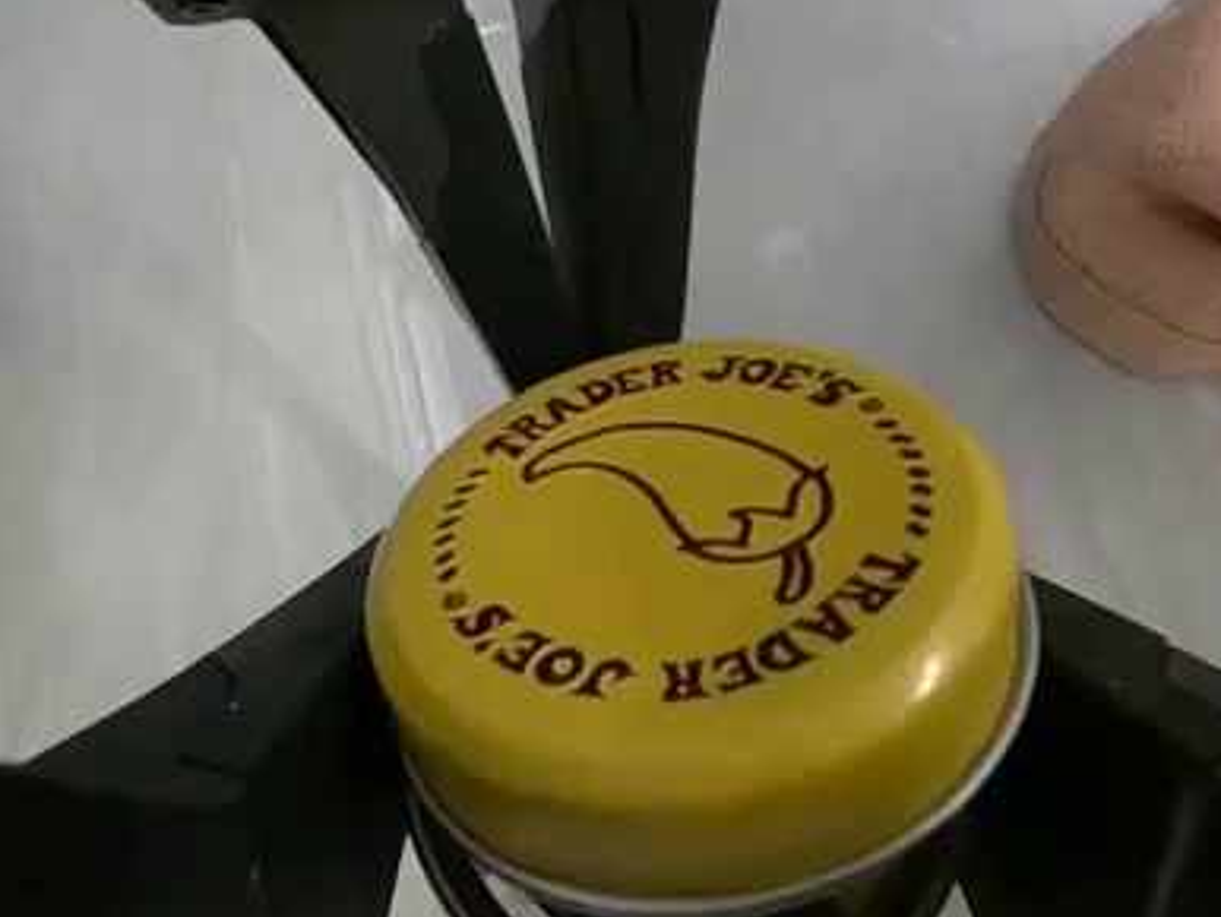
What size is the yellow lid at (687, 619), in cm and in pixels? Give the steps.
Actual size: about 4.5 cm
Opposite edges: (368, 619), (1016, 619)
Size in the image = 1016 - 368 = 648 px
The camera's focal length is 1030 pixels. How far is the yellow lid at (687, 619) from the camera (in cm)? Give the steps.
Distance from the camera = focal length * actual size / size in the image = 1030 * 4.5 / 648 = 7.2 cm
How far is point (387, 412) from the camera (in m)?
0.22
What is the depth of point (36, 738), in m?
0.20
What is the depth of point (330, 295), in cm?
23.2
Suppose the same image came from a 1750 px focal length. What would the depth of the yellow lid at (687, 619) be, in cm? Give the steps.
Distance from the camera = focal length * actual size / size in the image = 1750 * 4.5 / 648 = 12.2 cm
